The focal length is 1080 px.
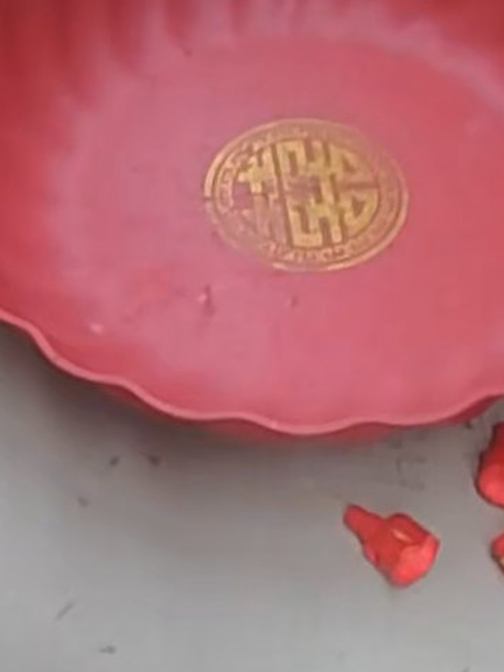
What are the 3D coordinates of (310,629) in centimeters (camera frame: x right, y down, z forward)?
(1.6, 8.0, 30.1)

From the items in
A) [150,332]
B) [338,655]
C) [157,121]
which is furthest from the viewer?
[157,121]

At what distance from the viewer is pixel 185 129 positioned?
1.328 feet

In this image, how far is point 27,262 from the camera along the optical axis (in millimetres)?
360

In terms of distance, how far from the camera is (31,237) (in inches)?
14.44

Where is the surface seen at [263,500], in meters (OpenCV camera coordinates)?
(0.004, 0.048, 0.323)

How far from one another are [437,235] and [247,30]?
122mm

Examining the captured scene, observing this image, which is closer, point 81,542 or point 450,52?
point 81,542

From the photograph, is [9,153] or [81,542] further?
[9,153]

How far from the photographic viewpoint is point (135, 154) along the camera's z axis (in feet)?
1.298

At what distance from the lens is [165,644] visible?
0.297 metres

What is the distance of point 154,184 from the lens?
1.268 feet

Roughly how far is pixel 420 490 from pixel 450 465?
0.48 inches

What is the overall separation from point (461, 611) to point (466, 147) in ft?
0.577

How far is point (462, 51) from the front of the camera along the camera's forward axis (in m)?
0.418

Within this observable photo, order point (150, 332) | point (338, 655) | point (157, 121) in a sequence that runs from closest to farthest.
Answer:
point (338, 655) < point (150, 332) < point (157, 121)

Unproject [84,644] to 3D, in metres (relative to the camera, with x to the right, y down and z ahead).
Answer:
(-0.045, 0.082, 0.294)

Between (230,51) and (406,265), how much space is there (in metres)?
0.125

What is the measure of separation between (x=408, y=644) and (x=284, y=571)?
0.039 metres

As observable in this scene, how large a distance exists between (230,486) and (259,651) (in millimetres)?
49

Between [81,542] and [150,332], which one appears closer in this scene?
[81,542]

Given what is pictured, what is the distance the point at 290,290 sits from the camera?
359mm

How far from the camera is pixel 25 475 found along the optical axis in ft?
1.053
